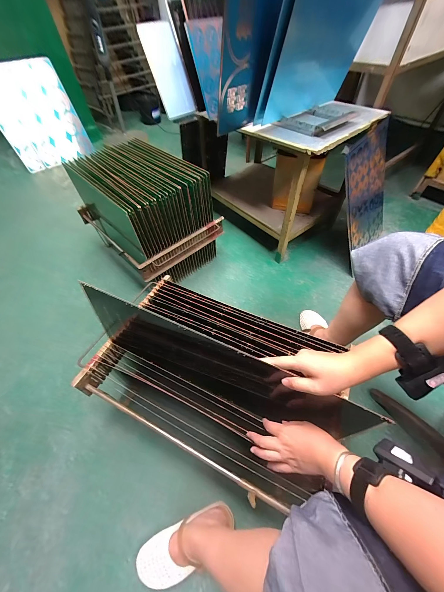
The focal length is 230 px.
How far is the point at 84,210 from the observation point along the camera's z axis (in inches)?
40.39

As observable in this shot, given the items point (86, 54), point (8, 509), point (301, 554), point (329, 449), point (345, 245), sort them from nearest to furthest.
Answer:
1. point (301, 554)
2. point (329, 449)
3. point (8, 509)
4. point (345, 245)
5. point (86, 54)

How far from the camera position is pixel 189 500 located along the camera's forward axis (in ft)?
1.963

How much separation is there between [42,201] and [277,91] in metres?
1.473

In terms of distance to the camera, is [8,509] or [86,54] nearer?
[8,509]

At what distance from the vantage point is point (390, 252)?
0.480 metres

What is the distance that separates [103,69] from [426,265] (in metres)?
2.106

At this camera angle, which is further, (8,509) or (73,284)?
(73,284)

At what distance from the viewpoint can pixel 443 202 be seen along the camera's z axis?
53.39 inches

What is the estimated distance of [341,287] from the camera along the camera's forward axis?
3.202 feet

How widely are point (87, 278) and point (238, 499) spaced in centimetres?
97.4

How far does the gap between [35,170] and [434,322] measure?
224.5cm

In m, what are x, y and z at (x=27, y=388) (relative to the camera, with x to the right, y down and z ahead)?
(-0.647, 0.307, 0.770)

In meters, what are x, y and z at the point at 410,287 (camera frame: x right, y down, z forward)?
(0.366, -0.016, 0.449)

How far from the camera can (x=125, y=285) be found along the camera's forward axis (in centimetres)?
100.5

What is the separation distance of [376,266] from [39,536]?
40.41 inches

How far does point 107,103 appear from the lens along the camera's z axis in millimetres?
1817

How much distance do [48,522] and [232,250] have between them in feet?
3.499

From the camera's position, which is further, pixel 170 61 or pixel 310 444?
pixel 170 61

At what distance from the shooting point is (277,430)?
420 millimetres

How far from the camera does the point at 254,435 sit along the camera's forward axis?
1.452 feet

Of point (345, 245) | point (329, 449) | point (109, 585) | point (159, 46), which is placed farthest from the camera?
point (345, 245)

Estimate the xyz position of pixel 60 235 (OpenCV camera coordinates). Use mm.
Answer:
(-889, -334, 1276)
